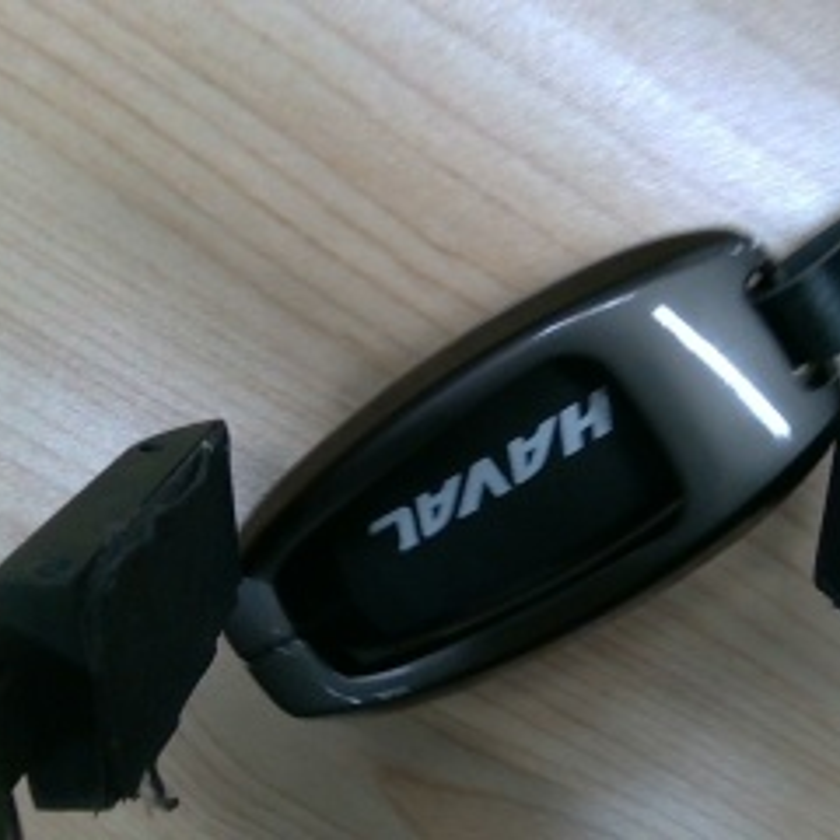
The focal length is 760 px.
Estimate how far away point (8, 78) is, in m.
0.11
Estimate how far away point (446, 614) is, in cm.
10.4
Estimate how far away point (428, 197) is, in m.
0.11
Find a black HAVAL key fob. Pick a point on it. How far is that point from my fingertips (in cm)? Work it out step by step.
Where the fingertips would meet: at (520, 463), depth ≈ 11.2 cm
Black HAVAL key fob: at (593, 439), depth ≈ 10.0 cm
Ahead = object depth − fingertip depth = 10.0 − 11.2 = -1.2 cm
Right of the fingertips ≈ 0.8 cm
Down from the fingertips ≈ -0.4 cm
Straight-line distance = √(ahead² + right² + down²) = √((-1.2)² + 0.8² + (-0.4)²) = 1.5 cm
